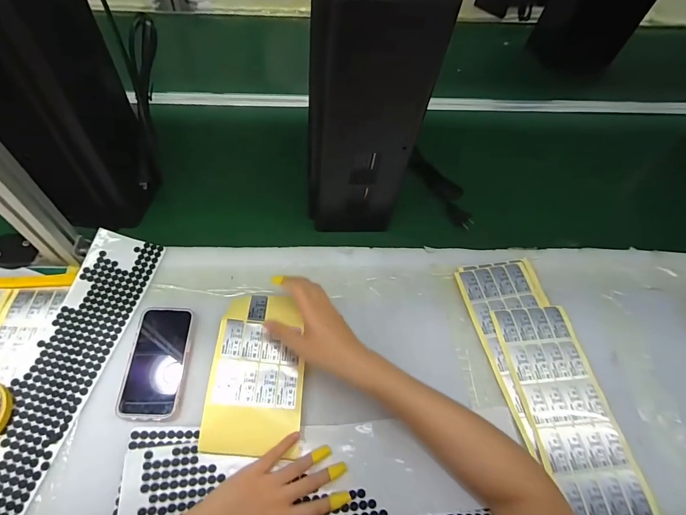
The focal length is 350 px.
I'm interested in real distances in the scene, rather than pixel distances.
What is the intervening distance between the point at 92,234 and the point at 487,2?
4.125 ft

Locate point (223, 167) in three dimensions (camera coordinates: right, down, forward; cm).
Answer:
(-22.7, -16.7, 65.3)

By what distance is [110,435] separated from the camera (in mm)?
402

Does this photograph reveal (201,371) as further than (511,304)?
No

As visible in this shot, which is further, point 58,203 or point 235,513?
point 58,203

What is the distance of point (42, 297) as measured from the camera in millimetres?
488

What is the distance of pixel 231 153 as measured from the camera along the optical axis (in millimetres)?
645

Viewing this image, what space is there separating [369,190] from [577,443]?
0.44 metres

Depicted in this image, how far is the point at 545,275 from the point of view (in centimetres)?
72.6

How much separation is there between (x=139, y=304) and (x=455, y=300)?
48.3 centimetres

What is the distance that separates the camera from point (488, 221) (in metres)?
1.14

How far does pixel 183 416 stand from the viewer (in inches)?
16.87

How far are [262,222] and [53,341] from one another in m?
0.41

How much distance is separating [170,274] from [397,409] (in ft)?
1.26

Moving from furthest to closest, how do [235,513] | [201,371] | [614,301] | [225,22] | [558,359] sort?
[225,22] > [614,301] > [558,359] > [201,371] > [235,513]

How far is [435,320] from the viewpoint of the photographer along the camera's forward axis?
54.9 centimetres

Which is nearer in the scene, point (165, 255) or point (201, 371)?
point (201, 371)

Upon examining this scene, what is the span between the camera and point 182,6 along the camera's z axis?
102.1 centimetres

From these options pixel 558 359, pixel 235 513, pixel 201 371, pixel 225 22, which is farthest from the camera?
pixel 225 22

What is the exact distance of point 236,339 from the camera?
45.9cm

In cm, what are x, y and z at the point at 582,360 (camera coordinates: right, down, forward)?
(33.9, 14.9, 53.1)

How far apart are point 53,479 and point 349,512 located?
1.146ft

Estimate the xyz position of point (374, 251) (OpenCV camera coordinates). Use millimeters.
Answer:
(50, -8, 598)
